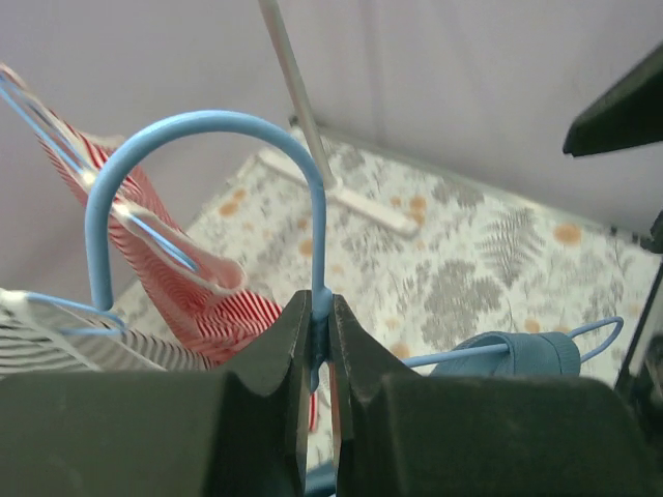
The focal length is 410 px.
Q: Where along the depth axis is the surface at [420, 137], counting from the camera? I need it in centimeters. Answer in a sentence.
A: The camera sees the surface at [420, 137] at a depth of 76.7 cm.
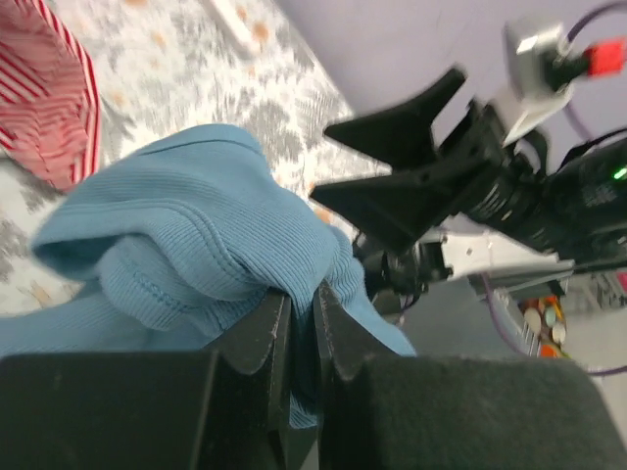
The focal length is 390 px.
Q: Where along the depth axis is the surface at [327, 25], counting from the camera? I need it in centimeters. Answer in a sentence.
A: The camera sees the surface at [327, 25] at a depth of 69.3 cm.
